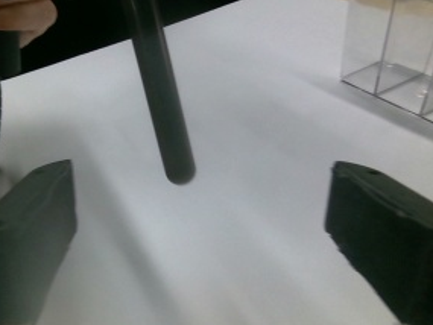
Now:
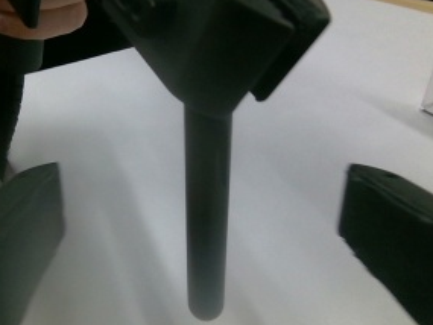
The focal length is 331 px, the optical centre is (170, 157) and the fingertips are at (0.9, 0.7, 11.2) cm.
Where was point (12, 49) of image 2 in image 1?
out of view
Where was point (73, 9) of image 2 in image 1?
[44, 3]
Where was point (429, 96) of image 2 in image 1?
[345, 68]
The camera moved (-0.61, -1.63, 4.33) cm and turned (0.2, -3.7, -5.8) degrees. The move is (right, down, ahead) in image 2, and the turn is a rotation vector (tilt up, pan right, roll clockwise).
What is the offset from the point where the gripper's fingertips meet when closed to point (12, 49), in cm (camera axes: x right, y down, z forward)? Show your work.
Match in image 1: out of view, so can't triangulate
Depth by eye ≈ 15.5 cm
Right of the camera = (x - centre x) * depth / focal length = (12 - 170) * 15.5 / 331 = -7.4 cm
Down from the camera = (y - centre y) * depth / focal length = (49 - 157) * 15.5 / 331 = -5.1 cm
Offset = (right, down, depth) - fingertips = (-7.4, -5.1, 15.5) - (0.9, 0.7, 11.2) = (-8.3, -5.8, 4.3) cm
Would the fingertips close on that exact spot? no
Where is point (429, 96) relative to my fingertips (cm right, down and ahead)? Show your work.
Match in image 1: (345, 68)
Lens distortion: small
With the camera's turn undone = (345, 68) rotated by (-0.2, 3.7, 5.8) degrees = (382, 86)
Disparity in x = 382 - 429 = -47 px
Pixels from centre = 382 - 170 = 212 px
Depth = (focal length * move right - pixels from centre * move ahead) / disparity = (331 * (-0.61) - 212 * 4.33) / (-47) = (-201.91 - 917.96) / (-47) = -1119.87 / (-47) = 23.8 cm
Right of the camera ≈ 18.8 cm
Down from the camera ≈ -4.4 cm
Offset = (right, down, depth) - fingertips = (18.8, -4.4, 23.8) - (0.9, 0.7, 11.2) = (17.9, -5.1, 12.6) cm
Would the fingertips close on that exact spot? no
